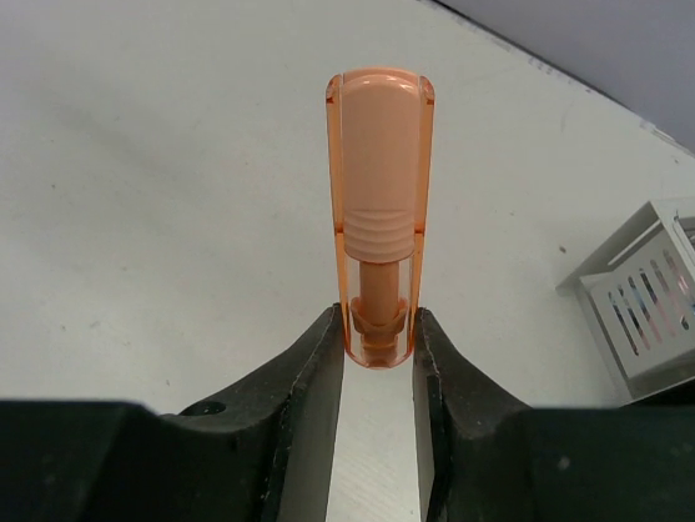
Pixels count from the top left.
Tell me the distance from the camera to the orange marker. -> The depth is 11.5 cm.
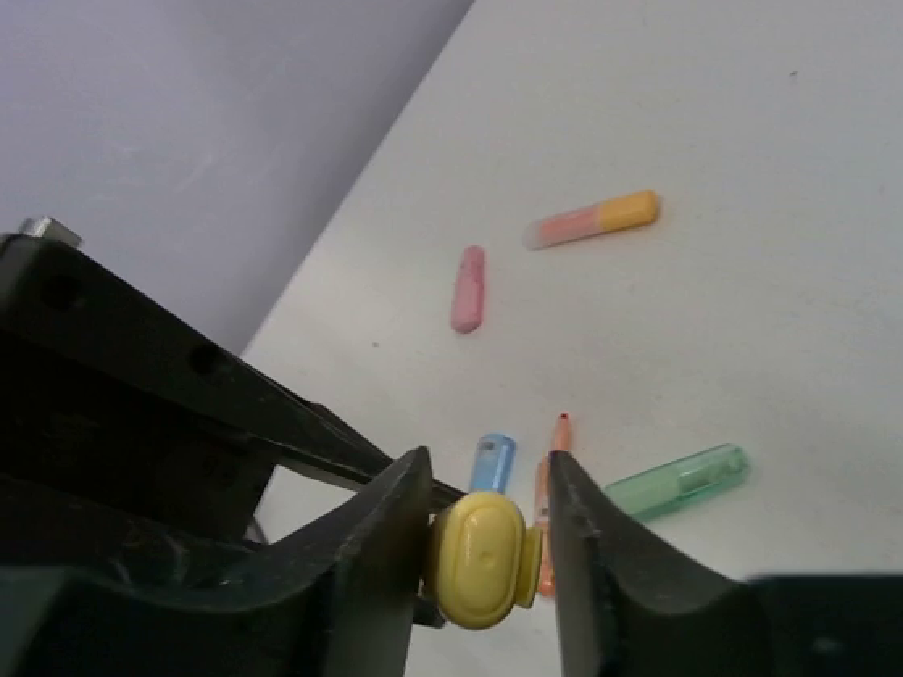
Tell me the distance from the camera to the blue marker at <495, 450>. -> The depth is 43.9 cm.
